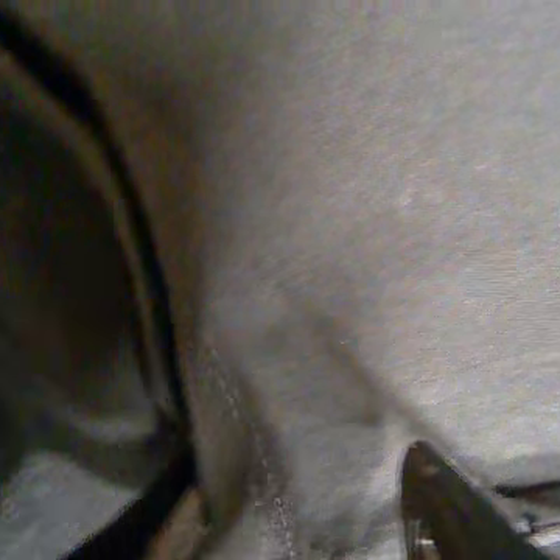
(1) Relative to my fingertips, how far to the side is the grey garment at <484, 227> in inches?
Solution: right by 1.5 inches
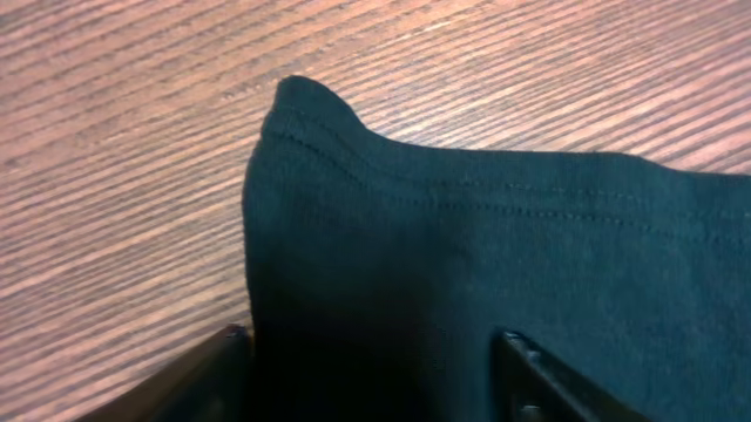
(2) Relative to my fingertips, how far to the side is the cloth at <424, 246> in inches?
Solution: right by 0.6 inches
